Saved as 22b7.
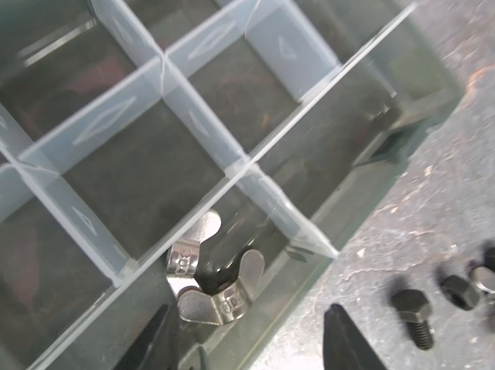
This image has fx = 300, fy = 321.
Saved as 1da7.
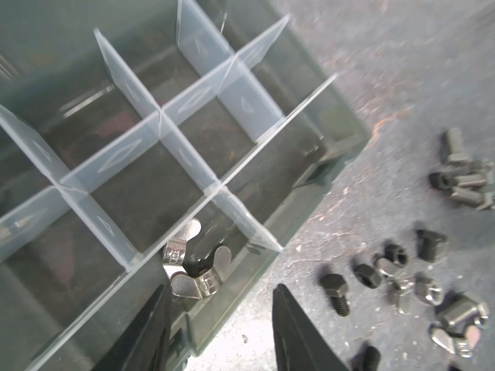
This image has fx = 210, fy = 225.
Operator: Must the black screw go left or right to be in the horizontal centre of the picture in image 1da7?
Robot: left
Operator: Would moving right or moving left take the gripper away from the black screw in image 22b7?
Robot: left
